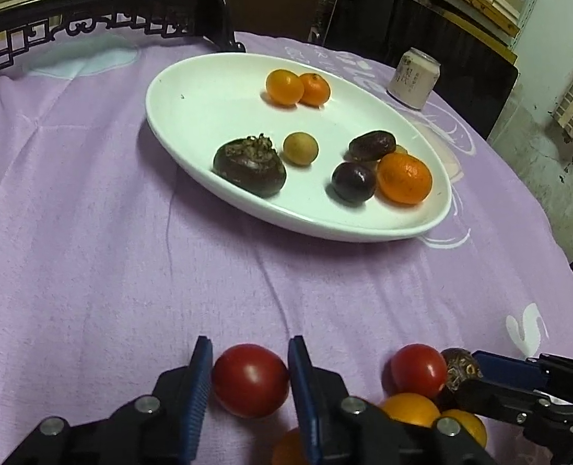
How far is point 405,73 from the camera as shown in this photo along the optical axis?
0.435 meters

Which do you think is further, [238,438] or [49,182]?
[49,182]

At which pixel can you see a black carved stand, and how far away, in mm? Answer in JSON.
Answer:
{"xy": [67, 26], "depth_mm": 248}

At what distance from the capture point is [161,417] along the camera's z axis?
6.9 centimetres

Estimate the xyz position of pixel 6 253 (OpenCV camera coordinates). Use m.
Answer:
(-0.154, 0.008, 0.127)

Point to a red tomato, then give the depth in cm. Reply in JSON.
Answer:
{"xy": [250, 382], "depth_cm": 10.6}

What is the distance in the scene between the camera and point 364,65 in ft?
1.777

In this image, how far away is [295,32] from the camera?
97.0 centimetres

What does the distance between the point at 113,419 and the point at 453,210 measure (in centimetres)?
32.0

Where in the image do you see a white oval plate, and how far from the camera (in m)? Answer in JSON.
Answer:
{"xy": [196, 104], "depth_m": 0.256}

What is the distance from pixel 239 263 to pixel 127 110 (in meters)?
0.182

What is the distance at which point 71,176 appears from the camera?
176mm

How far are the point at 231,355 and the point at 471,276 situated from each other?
21.6 cm

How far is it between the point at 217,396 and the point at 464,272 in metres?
0.218

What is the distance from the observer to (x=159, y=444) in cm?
5.9

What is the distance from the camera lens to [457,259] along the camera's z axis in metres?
0.244

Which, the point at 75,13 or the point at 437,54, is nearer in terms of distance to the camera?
the point at 75,13

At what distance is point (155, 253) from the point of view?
16.0 centimetres

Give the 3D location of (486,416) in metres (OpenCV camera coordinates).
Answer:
(0.106, 0.089, 0.121)

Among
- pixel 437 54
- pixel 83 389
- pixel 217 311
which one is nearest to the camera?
pixel 83 389
